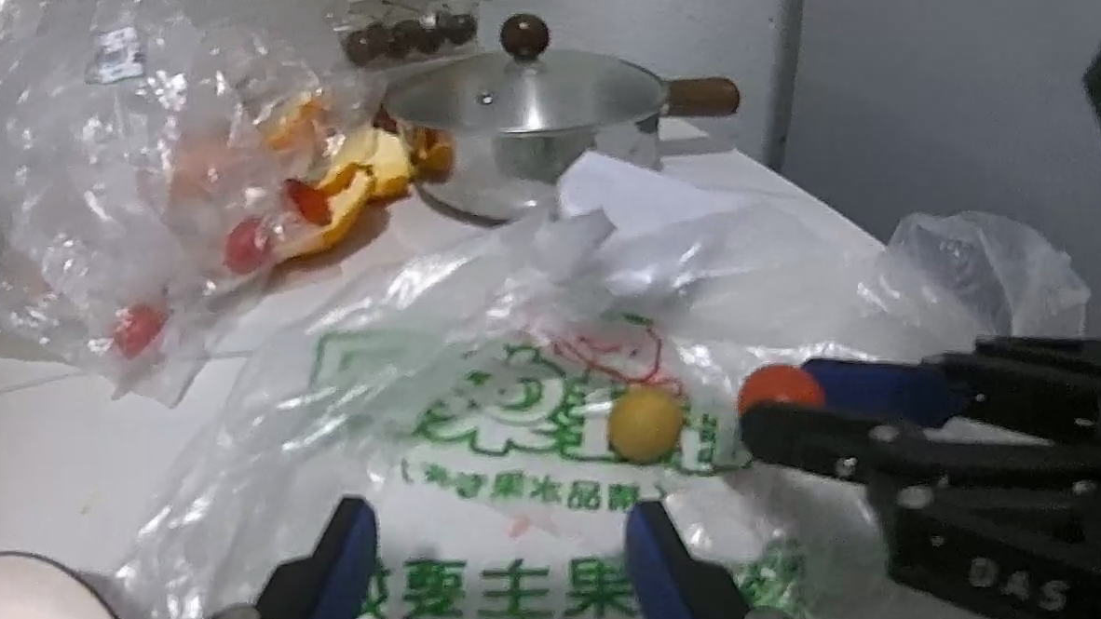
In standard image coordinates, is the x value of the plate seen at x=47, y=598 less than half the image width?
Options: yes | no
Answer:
yes
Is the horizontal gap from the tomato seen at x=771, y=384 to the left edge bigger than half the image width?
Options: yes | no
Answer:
yes
